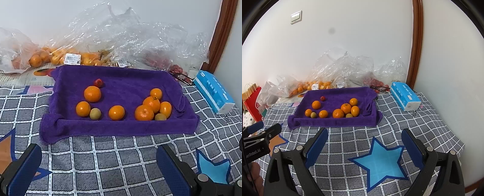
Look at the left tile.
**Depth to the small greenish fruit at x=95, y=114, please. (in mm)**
Roughly 312 mm.

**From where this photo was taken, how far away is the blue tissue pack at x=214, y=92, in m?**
Estimated at 0.433 m.

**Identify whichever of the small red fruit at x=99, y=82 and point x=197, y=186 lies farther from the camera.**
The small red fruit at x=99, y=82 is the more distant one.

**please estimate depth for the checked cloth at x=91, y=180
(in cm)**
22.2 cm or so.

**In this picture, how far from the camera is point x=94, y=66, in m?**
Roughly 0.430 m.

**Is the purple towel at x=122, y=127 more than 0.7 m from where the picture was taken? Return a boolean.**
false

